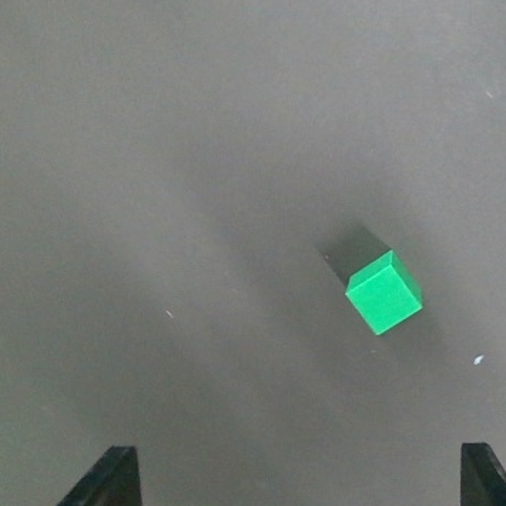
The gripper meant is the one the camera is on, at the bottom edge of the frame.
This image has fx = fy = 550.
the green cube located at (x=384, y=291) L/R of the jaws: right
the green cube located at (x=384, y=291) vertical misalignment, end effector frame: up by 3 centimeters
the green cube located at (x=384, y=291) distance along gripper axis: 20 centimeters
